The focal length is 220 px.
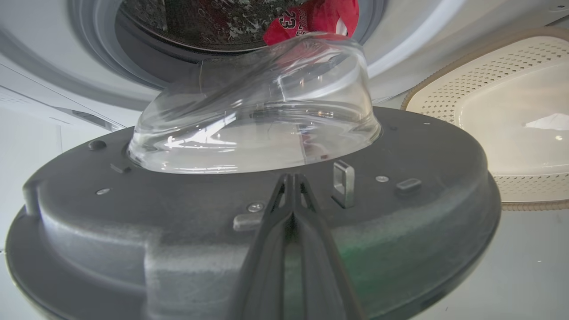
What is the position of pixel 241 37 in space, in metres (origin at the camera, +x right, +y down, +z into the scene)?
(-0.069, -0.225, 0.351)

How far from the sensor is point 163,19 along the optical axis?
29.2 centimetres

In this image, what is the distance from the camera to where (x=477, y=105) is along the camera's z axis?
349 mm

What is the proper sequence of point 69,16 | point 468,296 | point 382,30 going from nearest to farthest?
point 69,16 < point 382,30 < point 468,296

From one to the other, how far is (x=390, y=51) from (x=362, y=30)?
2.29 inches

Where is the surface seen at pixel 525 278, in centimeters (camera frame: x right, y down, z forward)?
(40.7, 17.4, 34.2)

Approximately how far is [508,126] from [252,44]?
45.4 cm

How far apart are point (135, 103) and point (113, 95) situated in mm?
31

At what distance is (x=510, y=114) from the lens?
34.3 centimetres

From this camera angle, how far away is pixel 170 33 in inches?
11.83

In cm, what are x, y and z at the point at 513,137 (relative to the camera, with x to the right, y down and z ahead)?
(38.3, -6.4, 34.7)

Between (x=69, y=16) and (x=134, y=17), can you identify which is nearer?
(x=69, y=16)

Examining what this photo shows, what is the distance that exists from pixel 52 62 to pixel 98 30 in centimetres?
6.4

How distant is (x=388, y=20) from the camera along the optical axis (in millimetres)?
222

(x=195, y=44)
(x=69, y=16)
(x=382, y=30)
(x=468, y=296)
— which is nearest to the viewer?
(x=69, y=16)

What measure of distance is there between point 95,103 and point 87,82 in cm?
3.7

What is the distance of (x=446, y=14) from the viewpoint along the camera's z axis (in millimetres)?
209

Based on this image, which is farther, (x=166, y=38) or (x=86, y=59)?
(x=166, y=38)

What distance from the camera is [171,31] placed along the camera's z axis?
0.989ft

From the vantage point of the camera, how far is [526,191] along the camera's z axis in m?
0.332

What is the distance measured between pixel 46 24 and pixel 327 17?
11.45 inches

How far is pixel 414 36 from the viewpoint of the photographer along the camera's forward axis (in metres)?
0.246

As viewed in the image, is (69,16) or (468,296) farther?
(468,296)
